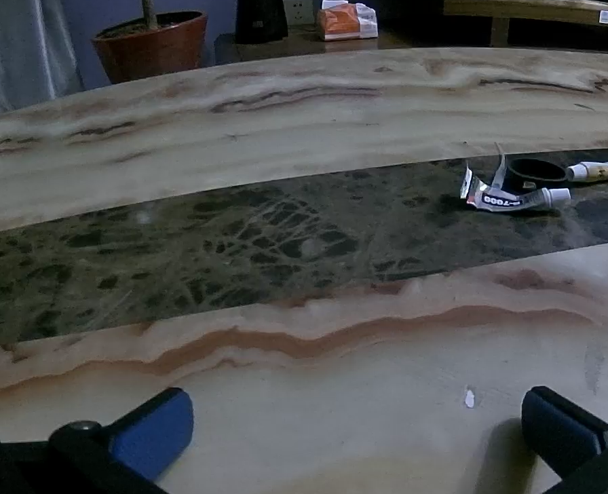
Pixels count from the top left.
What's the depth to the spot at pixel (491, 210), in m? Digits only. 0.245
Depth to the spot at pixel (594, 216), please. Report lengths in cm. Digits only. 23.7
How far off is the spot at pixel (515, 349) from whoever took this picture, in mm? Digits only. 170
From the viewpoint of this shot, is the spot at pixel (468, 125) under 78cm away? Yes.
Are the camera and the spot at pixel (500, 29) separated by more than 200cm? No.
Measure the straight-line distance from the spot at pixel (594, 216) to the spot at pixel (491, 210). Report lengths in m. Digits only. 0.059
